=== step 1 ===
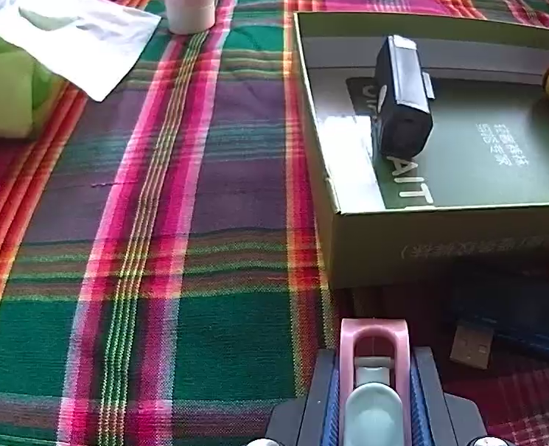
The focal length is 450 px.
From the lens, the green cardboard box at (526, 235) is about 13 centimetres away.
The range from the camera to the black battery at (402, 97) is 17 centimetres.
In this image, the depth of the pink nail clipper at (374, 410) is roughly 10 centimetres.
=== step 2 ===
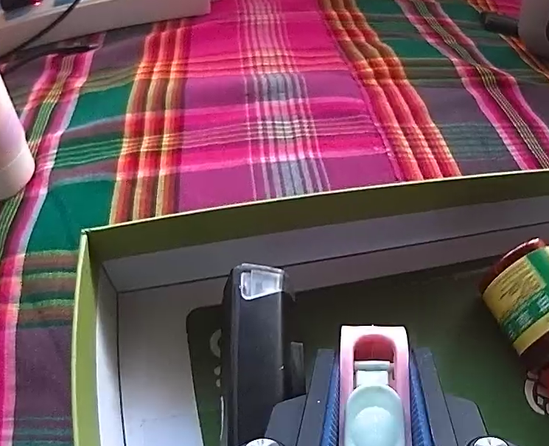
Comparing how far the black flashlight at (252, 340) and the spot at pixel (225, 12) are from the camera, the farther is the spot at pixel (225, 12).
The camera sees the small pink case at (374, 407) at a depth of 10 centimetres.
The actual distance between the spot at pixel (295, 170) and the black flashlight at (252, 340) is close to 10 centimetres.
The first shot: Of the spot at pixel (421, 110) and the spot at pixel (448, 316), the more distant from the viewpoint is the spot at pixel (421, 110).
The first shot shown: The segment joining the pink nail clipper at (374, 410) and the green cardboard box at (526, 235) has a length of 8 centimetres.
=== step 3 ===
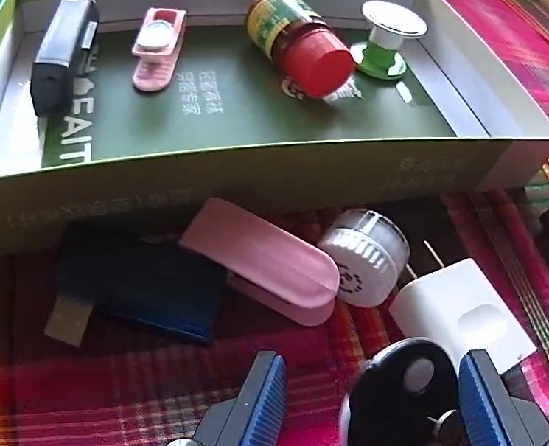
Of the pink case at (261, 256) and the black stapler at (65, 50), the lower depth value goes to the pink case.
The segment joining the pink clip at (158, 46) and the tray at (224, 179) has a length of 8 centimetres.
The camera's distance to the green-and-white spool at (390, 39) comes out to 21 centimetres.
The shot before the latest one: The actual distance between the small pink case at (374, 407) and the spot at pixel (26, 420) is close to 12 centimetres.
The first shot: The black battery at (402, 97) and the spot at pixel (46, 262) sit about 16 centimetres from each other.
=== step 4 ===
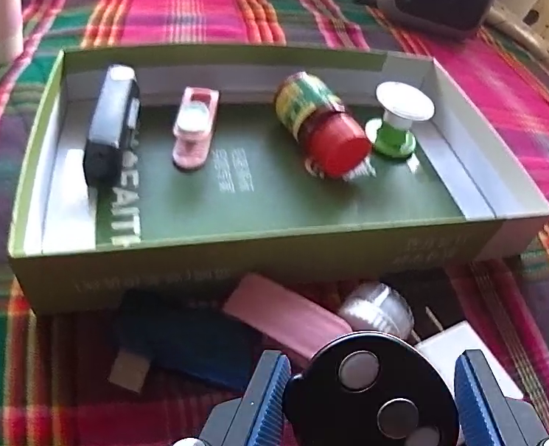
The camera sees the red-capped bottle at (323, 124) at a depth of 22 centimetres.
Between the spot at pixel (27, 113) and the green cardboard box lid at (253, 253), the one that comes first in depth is the green cardboard box lid at (253, 253).
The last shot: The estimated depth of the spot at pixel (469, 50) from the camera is 42 centimetres.
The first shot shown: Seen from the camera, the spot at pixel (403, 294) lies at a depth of 14 centimetres.
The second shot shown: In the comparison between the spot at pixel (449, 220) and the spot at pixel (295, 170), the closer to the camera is the spot at pixel (449, 220).
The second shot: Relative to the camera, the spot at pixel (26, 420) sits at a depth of 13 centimetres.
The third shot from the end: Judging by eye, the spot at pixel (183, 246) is 15 centimetres from the camera.
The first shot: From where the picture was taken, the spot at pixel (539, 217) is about 12 centimetres away.
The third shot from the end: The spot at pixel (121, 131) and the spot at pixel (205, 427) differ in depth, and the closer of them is the spot at pixel (205, 427).
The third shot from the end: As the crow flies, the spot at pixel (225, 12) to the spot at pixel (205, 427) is 28 centimetres.
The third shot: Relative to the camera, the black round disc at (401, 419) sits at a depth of 10 centimetres.
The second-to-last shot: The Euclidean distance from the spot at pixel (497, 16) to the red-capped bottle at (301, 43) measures 27 centimetres.
